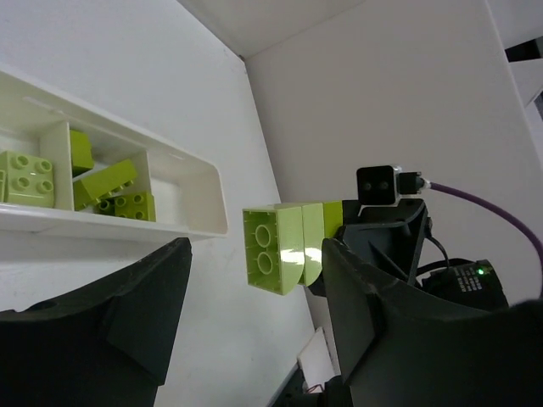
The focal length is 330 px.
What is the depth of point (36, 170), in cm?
24.3
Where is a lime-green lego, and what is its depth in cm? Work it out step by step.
Position in the image: (98, 186)
Edges: (98, 171), (108, 197)
Span in pixels = sqrt((108 - 98)**2 + (197 - 171)**2) = 28 px
True span ~ 2.3 cm
Depth = focal length * true span / span in pixels = 330 * 2.3 / 28 = 27.1 cm
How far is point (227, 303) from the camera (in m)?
0.474
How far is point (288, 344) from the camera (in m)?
0.622
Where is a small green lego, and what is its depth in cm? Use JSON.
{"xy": [81, 157], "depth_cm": 26.8}
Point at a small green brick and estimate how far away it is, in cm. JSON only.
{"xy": [134, 205], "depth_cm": 30.4}
